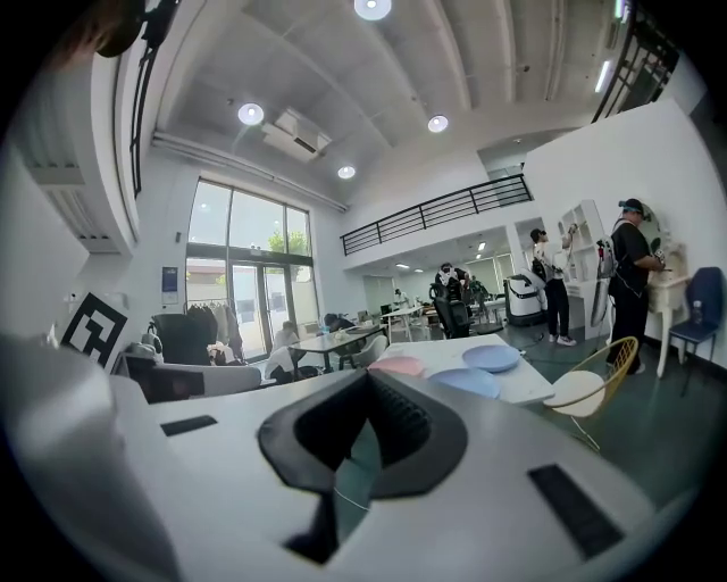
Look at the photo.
Operator: Could you tell me how far apart the spot at (228, 354) and the spot at (222, 213) really are? Measure in feet. Just the number.
Robot: 10.6
Operator: Give me the depth of the spot at (332, 251). Measure in feet. Just the number.
Robot: 19.3
Operator: Find how much deeper the spot at (354, 284) is than the spot at (228, 354) in this image. Measure in feet. Just the number.
Robot: 12.8
Operator: which is deeper the spot at (222, 213) or the spot at (375, 140)
Robot: spot at (375, 140)
Operator: Please give distance of the spot at (336, 287) from the spot at (420, 189). Measure in feet. Just the number.
Robot: 13.7
